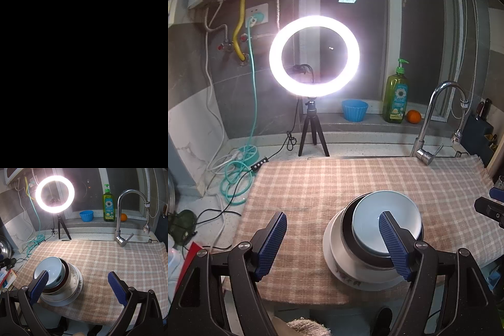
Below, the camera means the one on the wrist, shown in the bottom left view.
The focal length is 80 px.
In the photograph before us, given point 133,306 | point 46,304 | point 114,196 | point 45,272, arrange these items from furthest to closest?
point 114,196, point 46,304, point 45,272, point 133,306

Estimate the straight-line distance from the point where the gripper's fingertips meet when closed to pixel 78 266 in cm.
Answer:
24.6

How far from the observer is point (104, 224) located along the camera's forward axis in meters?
0.554

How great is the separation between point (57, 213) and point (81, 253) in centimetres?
32.0

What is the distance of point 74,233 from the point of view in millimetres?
653

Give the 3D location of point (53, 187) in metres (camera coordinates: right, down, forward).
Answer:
(-0.230, -0.522, 0.453)

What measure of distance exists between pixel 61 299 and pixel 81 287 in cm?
8.5

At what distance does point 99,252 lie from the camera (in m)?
0.419

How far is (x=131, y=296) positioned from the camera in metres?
0.061

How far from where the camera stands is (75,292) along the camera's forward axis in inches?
10.18

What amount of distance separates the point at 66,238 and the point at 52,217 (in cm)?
22.9

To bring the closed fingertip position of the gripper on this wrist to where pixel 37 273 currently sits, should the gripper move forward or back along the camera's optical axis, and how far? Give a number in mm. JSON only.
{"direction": "forward", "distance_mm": 100}

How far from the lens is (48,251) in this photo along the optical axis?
1.580 ft

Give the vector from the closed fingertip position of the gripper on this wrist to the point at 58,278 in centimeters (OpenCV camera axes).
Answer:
(-5.9, 4.0, 7.4)

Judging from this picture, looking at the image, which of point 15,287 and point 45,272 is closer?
point 45,272

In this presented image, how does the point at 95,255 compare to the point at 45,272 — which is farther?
the point at 95,255

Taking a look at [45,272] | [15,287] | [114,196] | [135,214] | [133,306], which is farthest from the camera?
[135,214]

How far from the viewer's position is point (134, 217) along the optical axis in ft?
1.774

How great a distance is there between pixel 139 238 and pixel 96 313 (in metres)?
0.566

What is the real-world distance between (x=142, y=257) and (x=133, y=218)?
397mm

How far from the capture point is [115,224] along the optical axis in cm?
53.6

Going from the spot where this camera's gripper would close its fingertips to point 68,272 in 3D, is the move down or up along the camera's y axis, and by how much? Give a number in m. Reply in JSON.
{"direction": "down", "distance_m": 0.031}

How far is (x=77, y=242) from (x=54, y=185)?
52.1 centimetres

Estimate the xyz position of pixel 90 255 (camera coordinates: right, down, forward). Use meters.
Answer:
(0.031, 0.019, 0.408)

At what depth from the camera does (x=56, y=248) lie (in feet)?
1.628

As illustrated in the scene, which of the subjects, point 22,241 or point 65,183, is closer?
point 65,183

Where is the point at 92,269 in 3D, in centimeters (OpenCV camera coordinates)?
(3.8, 8.0, 34.9)
